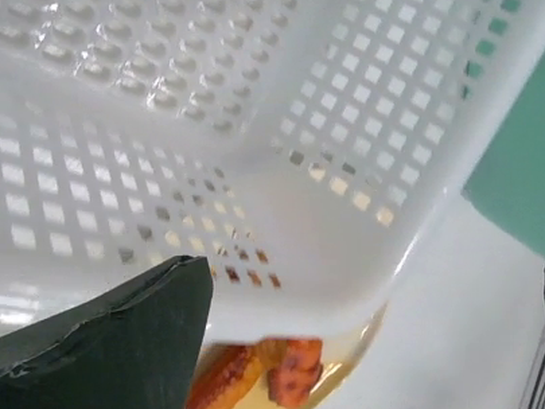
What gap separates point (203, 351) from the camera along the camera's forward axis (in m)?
0.35

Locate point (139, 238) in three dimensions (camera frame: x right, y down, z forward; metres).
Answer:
(-0.045, 0.012, 0.213)

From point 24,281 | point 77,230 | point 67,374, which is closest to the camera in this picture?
point 67,374

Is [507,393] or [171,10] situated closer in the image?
[171,10]

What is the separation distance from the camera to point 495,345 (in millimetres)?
588

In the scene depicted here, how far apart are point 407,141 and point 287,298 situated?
87 millimetres

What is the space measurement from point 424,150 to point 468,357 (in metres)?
0.38

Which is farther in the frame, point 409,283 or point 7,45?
point 409,283

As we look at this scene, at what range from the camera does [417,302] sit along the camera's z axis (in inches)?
18.23

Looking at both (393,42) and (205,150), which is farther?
(205,150)

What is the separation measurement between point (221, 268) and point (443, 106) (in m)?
0.12

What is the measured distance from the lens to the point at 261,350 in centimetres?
34.0

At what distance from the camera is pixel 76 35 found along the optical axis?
243 millimetres

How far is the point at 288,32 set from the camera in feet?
0.95

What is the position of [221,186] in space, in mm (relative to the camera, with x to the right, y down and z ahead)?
(-23, -8, 287)

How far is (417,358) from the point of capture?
50.4cm

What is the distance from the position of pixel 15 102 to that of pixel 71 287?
0.09 metres

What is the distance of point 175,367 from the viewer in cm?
13.0

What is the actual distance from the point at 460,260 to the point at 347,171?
244 millimetres

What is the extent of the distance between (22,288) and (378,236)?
143 millimetres

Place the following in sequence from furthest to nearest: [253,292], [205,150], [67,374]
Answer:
[205,150] > [253,292] > [67,374]

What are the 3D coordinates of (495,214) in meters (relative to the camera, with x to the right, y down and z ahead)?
(0.152, 0.008, 0.380)

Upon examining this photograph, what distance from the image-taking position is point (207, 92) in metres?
0.28
